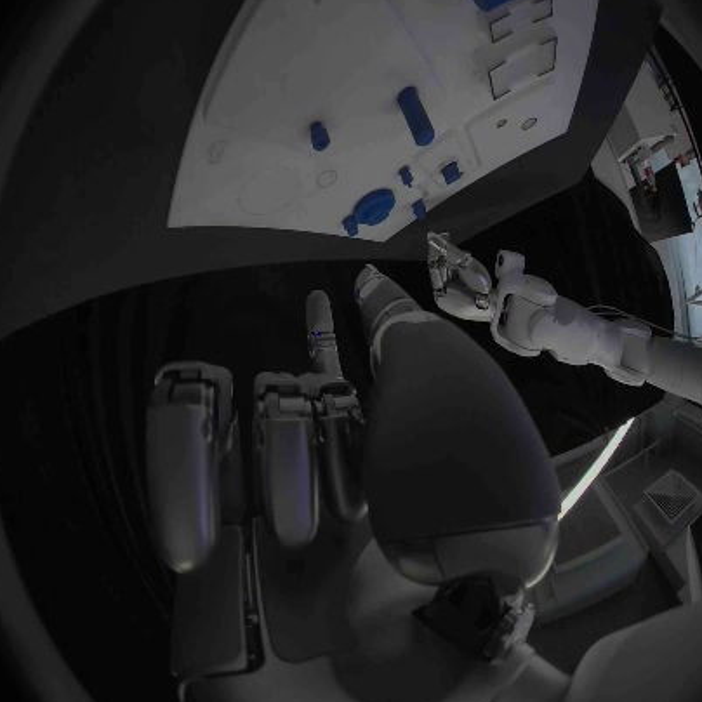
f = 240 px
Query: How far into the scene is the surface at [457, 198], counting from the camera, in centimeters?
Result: roughly 39 cm
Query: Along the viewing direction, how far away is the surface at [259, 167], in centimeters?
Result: roughly 17 cm
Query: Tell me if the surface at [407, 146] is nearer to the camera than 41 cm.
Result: yes
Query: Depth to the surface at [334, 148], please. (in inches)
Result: roughly 7 in
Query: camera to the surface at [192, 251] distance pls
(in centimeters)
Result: roughly 23 cm
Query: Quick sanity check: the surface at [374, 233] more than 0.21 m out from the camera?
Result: yes
